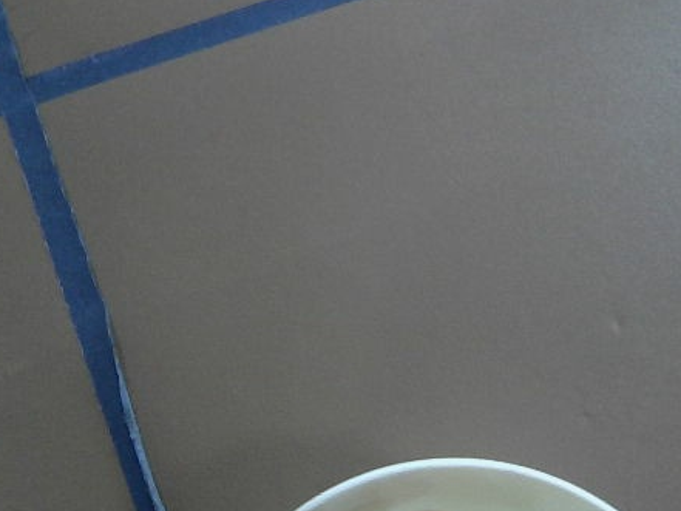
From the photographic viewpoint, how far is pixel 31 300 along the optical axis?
20.9 centimetres

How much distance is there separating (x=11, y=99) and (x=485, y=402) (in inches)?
6.71

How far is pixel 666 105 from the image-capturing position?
23.5cm

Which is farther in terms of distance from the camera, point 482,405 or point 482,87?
point 482,87

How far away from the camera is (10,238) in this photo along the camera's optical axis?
0.702 feet

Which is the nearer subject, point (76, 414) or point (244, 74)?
point (76, 414)

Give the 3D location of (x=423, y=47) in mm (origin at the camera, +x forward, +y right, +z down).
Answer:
(238, 28, -69)

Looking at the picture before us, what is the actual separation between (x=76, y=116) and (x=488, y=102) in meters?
0.130

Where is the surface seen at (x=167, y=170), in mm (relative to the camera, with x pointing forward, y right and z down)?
(222, -52, -26)

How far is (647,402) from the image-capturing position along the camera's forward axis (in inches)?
8.13

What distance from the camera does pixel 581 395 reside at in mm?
206

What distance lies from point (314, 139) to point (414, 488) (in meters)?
0.112

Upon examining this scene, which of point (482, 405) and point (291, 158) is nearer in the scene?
point (482, 405)

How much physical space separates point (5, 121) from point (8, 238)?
0.038 m

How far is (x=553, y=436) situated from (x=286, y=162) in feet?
0.374

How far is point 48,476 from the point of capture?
196mm

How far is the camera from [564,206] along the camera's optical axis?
0.223m

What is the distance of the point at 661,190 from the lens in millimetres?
226

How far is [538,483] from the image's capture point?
0.160m

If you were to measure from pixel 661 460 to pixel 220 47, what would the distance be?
185mm

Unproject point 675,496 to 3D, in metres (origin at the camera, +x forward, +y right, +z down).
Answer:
(0.199, 0.095, 0.069)
